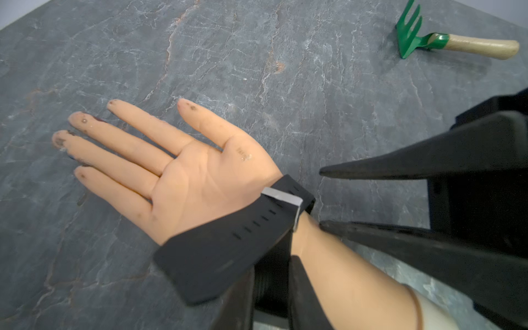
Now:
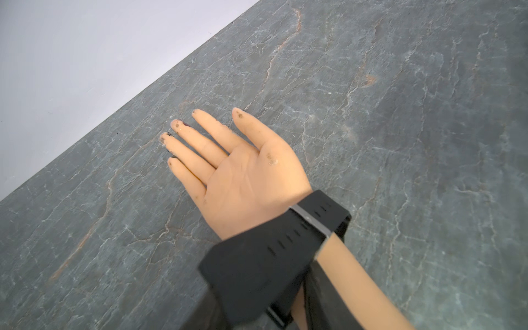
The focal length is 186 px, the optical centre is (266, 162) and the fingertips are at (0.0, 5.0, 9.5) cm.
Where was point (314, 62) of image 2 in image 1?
[223, 43]
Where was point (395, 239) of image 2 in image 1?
[320, 210]
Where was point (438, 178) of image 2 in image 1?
[342, 152]
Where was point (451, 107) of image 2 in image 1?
[342, 92]
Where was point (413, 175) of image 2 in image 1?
[325, 153]
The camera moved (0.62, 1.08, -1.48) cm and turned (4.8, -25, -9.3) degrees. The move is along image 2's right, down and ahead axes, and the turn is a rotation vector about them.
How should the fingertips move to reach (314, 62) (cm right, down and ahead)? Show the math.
Same point in image 1: (223, 43)
Lens distortion: small
Without the rotation = (223, 43) rotated by (-4.8, 25, 9.3) degrees = (323, 64)
Shift in x = 323 - 314 = 9 px, too small to triangulate
Depth ≈ 25.7 cm
Right of the camera ≈ 6.7 cm
Down from the camera ≈ -13.0 cm
Offset = (right, down, depth) - fingertips = (6.7, -13.0, 25.7) - (0.0, 5.0, 9.5) = (6.7, -18.0, 16.2) cm
Would the fingertips close on that exact spot? no
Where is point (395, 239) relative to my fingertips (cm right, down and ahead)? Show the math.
Same point in image 1: (320, 210)
Lens distortion: small
Without the rotation = (320, 210) rotated by (-4.8, 25, 9.3) degrees = (418, 261)
Shift in x = 418 - 395 = 23 px
Pixels from centre = 418 - 266 = 152 px
Depth = (focal length * move right - pixels from centre * move ahead) / shift = (186 * 0.62 - 152 * (-1.48)) / 23 = (115.32 - (-224.96)) / 23 = 340.28 / 23 = 14.8 cm
Right of the camera ≈ 10.3 cm
Down from the camera ≈ 5.7 cm
Offset = (right, down, depth) - fingertips = (10.3, 5.7, 14.8) - (0.0, 5.0, 9.5) = (10.3, 0.7, 5.3) cm
Would the fingertips close on that exact spot? no
